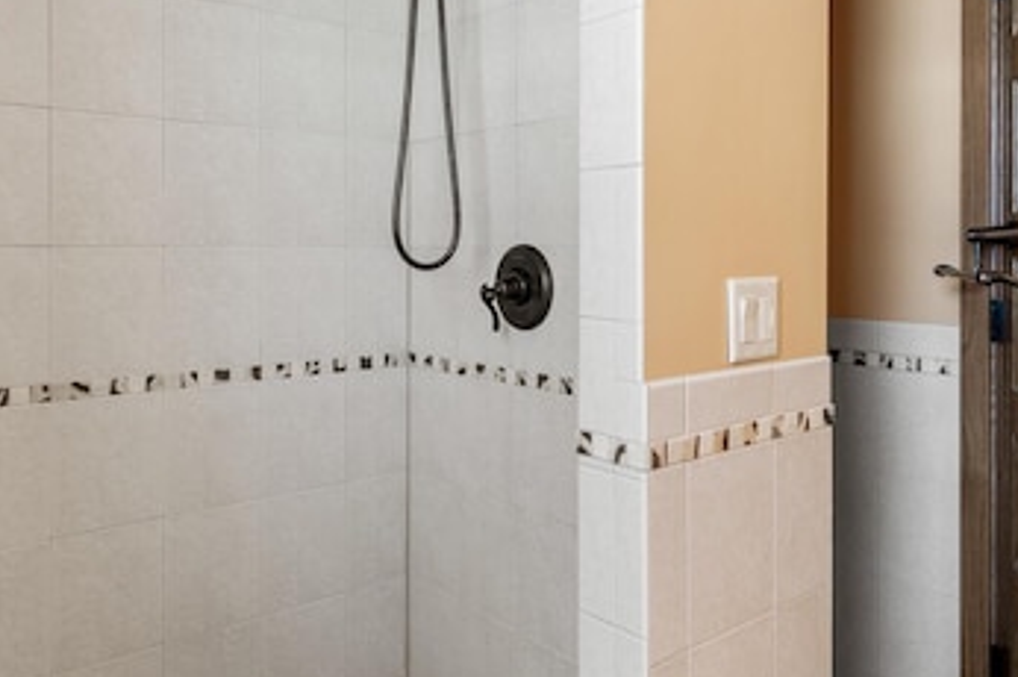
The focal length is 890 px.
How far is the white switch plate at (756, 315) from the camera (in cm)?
140.6
